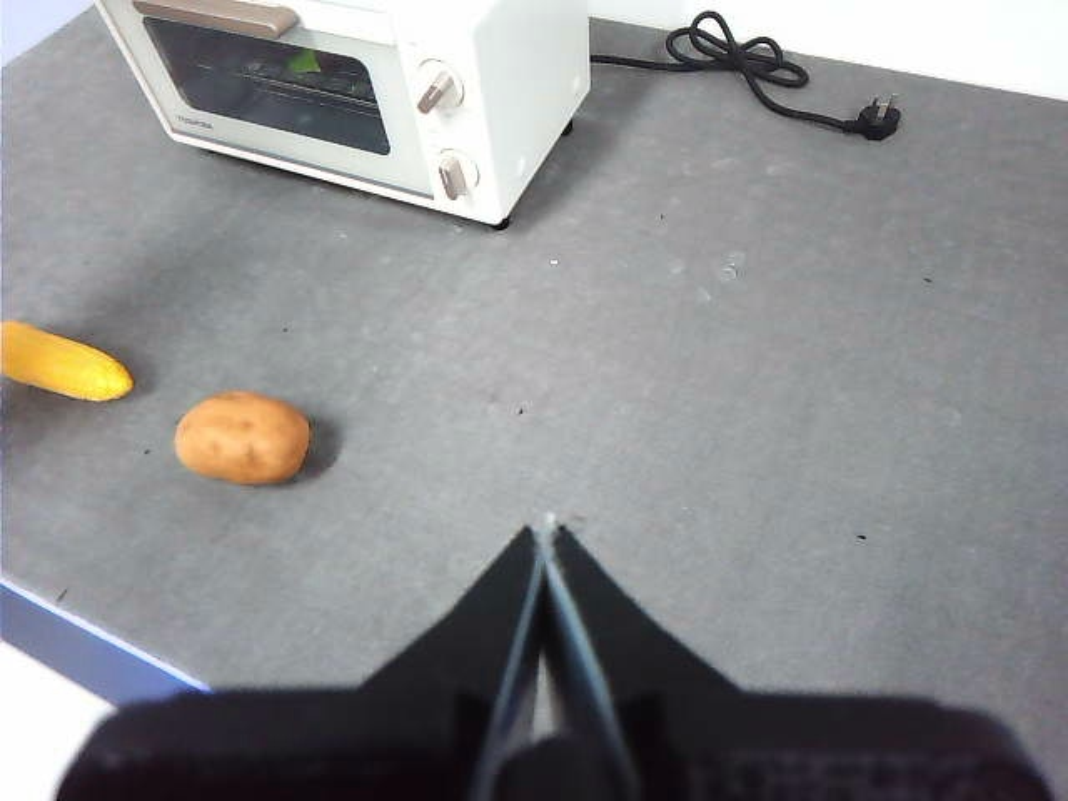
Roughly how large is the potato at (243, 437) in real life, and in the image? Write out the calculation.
Physical size: about 8.8 cm
Edges: (179, 422), (306, 452)
Size in the image = sqrt((306 - 179)^2 + (452 - 422)^2) = 130 px
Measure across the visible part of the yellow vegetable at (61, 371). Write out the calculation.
Physical size: about 4.0 cm
Edges: (55, 392), (71, 341)
Size in the image = sqrt((71 - 55)^2 + (392 - 341)^2) = 53 px
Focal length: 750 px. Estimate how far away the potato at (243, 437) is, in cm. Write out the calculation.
Distance = focal length * physical size / size in the image = 750 * 8.8 / 130 = 50.8 cm
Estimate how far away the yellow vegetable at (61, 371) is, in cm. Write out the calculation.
Distance = focal length * physical size / size in the image = 750 * 4.0 / 53 = 56.6 cm
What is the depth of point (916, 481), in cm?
51.5
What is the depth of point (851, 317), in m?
0.600
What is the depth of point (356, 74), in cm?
57.8
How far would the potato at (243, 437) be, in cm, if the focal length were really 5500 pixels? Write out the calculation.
Distance = focal length * physical size / size in the image = 5500 * 8.8 / 130 = 372.3 cm
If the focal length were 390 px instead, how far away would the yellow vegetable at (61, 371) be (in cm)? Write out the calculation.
Distance = focal length * physical size / size in the image = 390 * 4.0 / 53 = 29.4 cm
